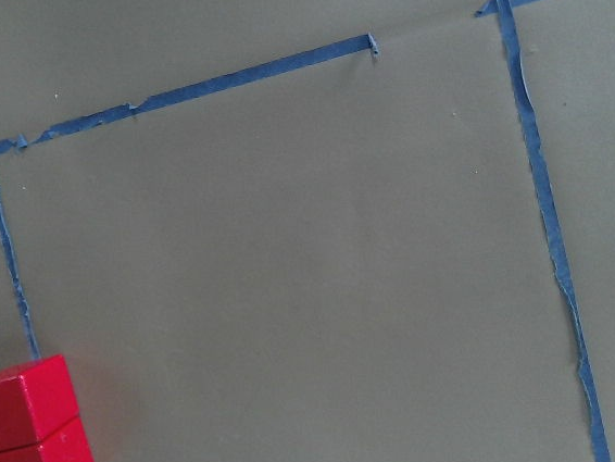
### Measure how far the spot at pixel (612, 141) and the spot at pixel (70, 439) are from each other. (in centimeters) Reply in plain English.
Going straight from the spot at pixel (612, 141) to the spot at pixel (70, 439) covers 43.8 cm.

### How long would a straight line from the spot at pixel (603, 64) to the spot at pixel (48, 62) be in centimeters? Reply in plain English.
The segment joining the spot at pixel (603, 64) and the spot at pixel (48, 62) has a length of 39.4 cm.

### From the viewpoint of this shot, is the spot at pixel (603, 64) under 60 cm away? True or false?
true

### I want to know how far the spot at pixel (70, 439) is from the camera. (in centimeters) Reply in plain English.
Along the camera's viewing axis, the spot at pixel (70, 439) is 37.2 cm out.

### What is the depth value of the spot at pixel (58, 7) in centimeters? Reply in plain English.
Along the camera's viewing axis, the spot at pixel (58, 7) is 37.4 cm out.

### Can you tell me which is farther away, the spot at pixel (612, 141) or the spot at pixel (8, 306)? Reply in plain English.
Comparing the spot at pixel (8, 306) and the spot at pixel (612, 141), the more distant object is the spot at pixel (8, 306).

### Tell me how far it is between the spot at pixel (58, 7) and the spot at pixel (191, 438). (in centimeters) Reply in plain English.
Between the spot at pixel (58, 7) and the spot at pixel (191, 438), the distance is 33.9 cm.

